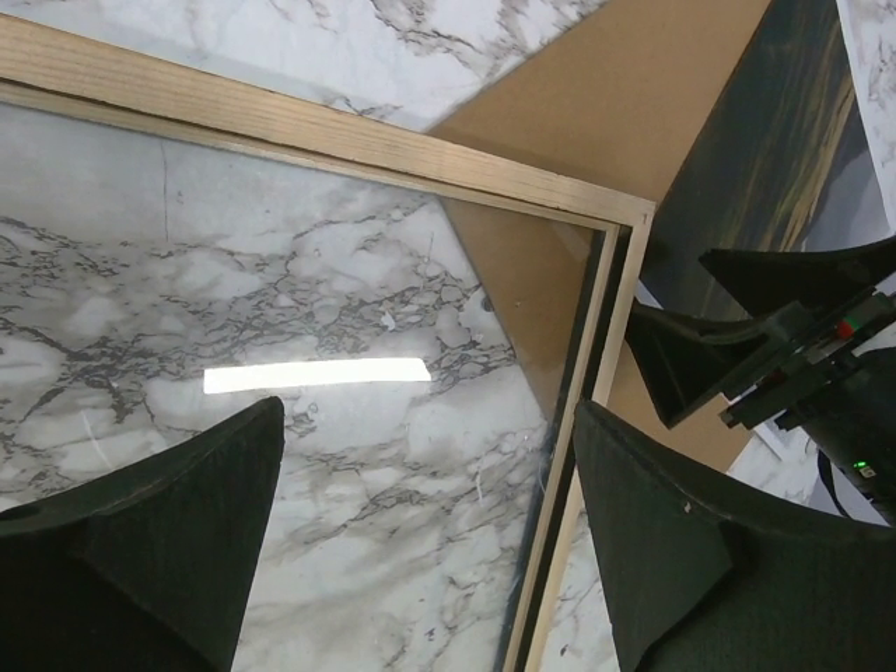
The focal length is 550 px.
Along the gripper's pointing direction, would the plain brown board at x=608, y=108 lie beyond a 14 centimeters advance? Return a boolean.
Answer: True
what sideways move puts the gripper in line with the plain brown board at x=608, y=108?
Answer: Looks like 90 millimeters right.
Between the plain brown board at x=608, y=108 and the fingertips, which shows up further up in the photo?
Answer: In the photo, the plain brown board at x=608, y=108 appears further up.
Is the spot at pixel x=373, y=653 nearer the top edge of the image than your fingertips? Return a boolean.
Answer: False.
